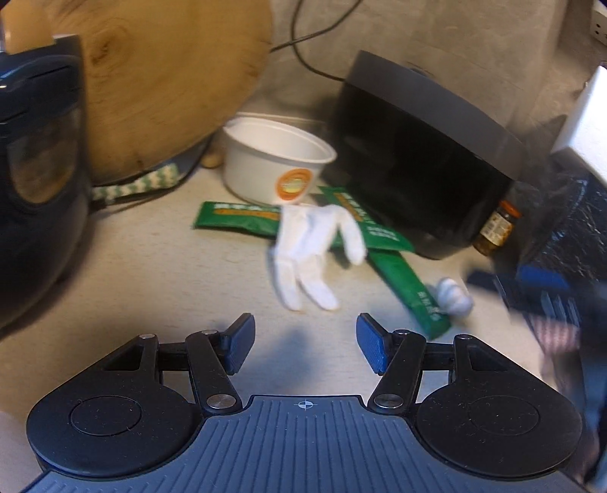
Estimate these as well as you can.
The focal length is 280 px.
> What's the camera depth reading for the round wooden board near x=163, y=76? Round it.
Its depth is about 0.23 m.
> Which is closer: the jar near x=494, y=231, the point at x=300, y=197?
The point at x=300, y=197 is nearer.
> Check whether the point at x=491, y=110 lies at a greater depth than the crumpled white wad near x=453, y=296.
yes
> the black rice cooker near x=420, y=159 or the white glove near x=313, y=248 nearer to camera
The white glove is closest.
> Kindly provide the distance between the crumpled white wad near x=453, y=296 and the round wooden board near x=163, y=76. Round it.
Just about 0.39 m.
